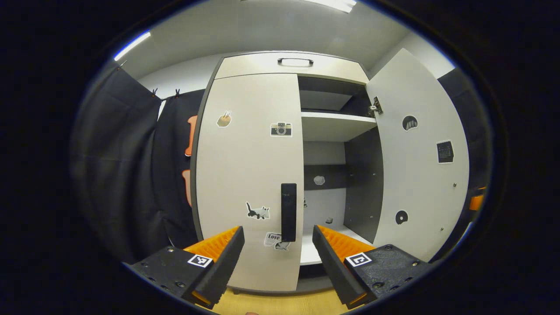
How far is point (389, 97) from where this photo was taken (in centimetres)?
24.2

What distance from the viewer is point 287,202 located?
0.26 m

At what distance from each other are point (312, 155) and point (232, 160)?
39.3 cm

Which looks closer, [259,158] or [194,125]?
[259,158]

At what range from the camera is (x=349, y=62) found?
0.36 m

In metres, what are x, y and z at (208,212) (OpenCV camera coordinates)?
(-0.174, 0.147, 0.293)

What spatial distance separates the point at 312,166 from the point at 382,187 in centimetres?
32.2

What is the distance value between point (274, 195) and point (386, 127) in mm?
359

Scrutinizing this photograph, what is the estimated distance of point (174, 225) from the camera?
70.0cm

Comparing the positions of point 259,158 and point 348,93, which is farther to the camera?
point 348,93

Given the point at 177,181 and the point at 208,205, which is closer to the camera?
the point at 208,205

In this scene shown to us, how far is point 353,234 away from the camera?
0.45 m

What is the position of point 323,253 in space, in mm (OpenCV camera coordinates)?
(40, 98, 96)

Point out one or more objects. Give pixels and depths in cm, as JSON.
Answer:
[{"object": "white shelf", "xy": [334, 127], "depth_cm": 40.2}, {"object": "shoe cabinet", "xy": [288, 65], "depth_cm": 35.1}]

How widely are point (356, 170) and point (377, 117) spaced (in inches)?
10.40

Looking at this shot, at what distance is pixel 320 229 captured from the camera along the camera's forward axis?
130mm

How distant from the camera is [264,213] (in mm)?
294

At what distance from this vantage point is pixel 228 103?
1.078ft
